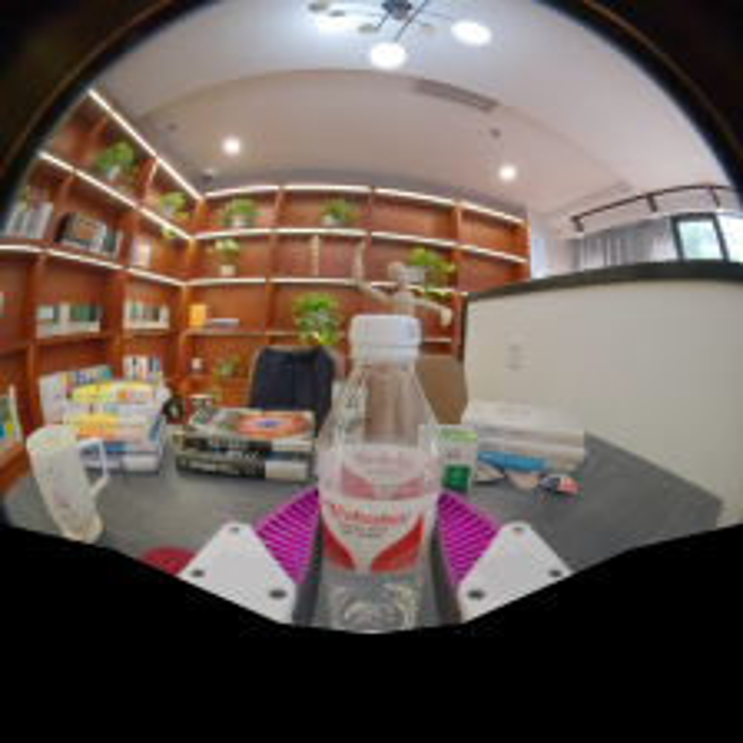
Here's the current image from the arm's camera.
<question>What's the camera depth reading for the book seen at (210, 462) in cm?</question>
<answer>That's 36.3 cm.</answer>
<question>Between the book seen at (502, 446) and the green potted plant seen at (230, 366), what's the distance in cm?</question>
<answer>237.2 cm</answer>
